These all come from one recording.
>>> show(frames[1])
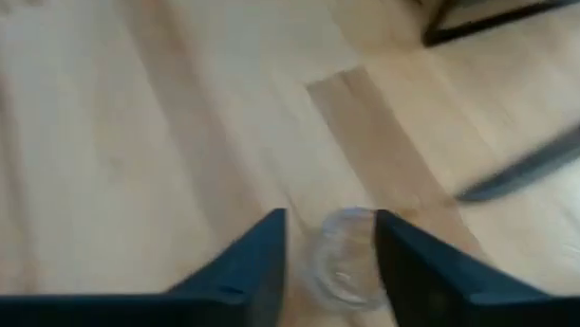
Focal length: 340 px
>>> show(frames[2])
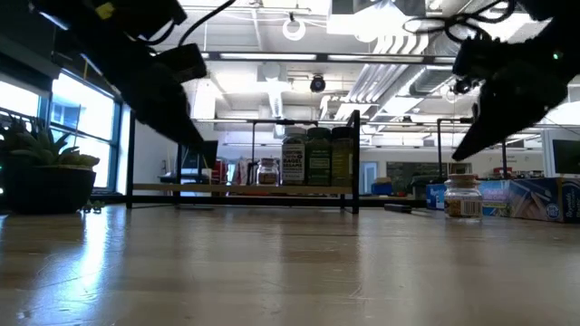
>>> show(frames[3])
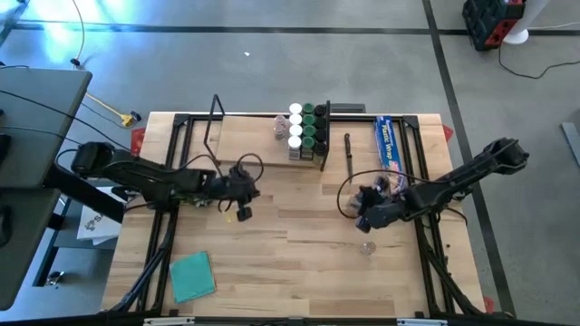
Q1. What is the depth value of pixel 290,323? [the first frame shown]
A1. Depth: 6.7 inches.

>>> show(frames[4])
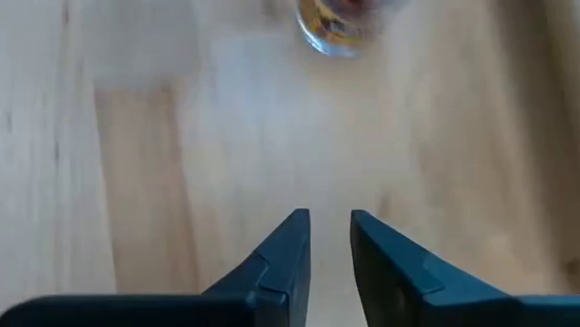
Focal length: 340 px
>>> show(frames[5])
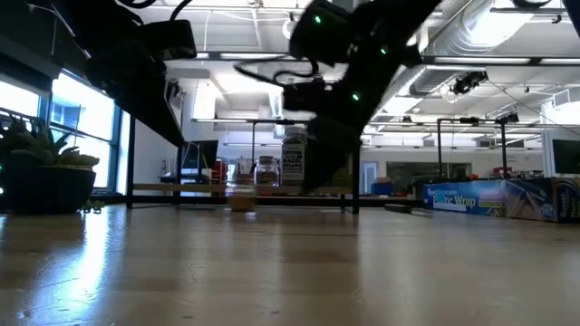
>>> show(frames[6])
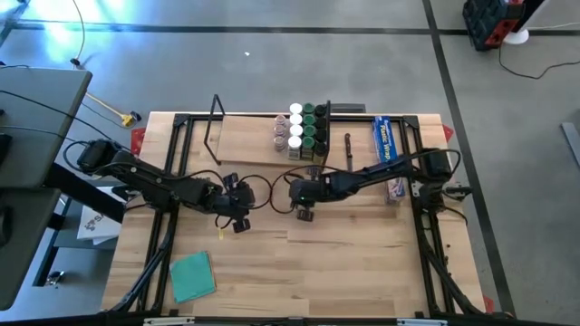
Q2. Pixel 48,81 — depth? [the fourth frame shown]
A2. Roughly 5.3 inches from the viewpoint.

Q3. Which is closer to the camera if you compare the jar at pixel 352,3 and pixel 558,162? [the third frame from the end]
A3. Going with the jar at pixel 352,3.

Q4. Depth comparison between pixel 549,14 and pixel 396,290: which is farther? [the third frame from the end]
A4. Pixel 549,14, by depth.

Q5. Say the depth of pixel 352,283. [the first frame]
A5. 7.1 inches, roughly.

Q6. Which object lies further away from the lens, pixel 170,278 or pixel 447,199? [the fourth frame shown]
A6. Farther: pixel 447,199

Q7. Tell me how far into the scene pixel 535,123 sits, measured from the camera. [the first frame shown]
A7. The depth is 8.8 inches.

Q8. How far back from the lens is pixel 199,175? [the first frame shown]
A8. 7.8 inches from the camera.

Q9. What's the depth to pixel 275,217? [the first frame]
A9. Its depth is about 3.8 inches.

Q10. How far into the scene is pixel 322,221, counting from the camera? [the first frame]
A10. Around 7.5 inches.

